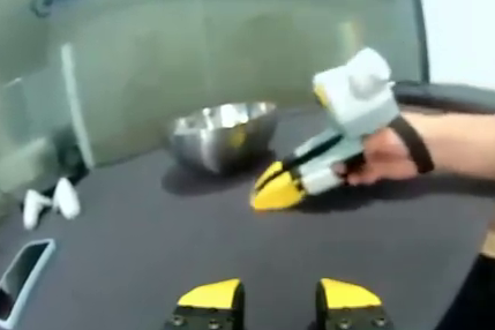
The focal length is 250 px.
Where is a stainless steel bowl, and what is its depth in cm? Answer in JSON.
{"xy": [218, 139], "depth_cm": 30.8}
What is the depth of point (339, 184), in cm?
24.7
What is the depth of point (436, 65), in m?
1.09
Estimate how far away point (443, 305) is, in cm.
12.3
